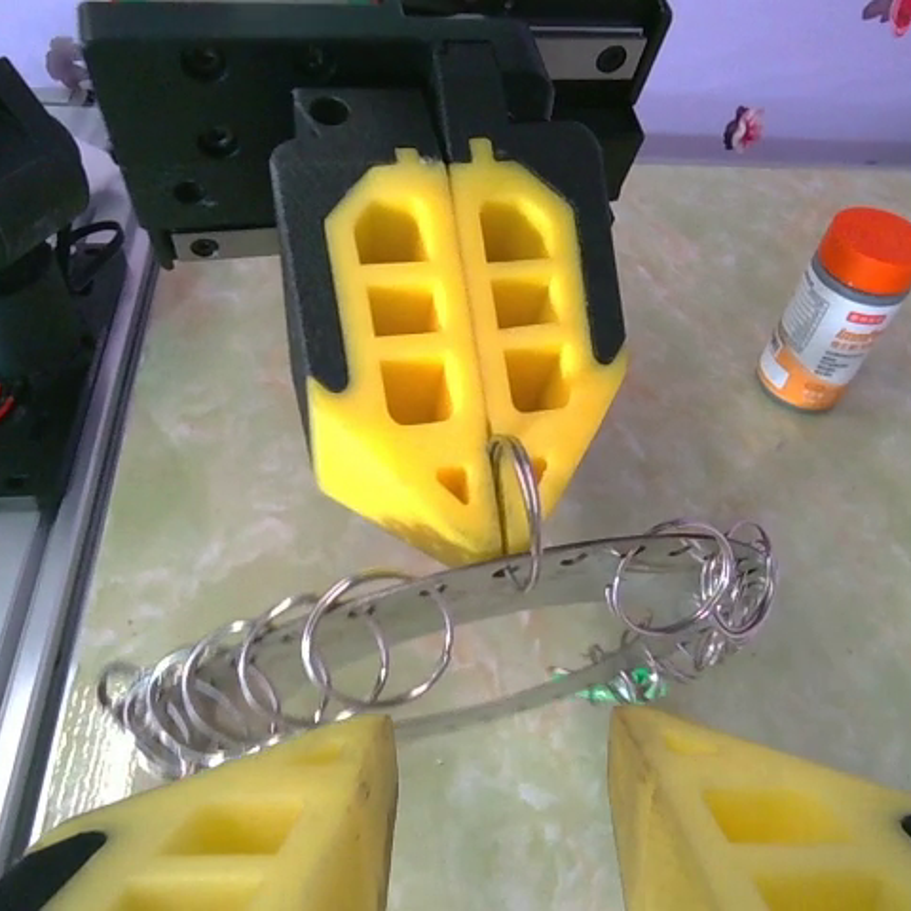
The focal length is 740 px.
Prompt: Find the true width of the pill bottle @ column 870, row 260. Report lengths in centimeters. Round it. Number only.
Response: 5

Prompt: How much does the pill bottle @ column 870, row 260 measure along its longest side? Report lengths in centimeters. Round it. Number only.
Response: 11

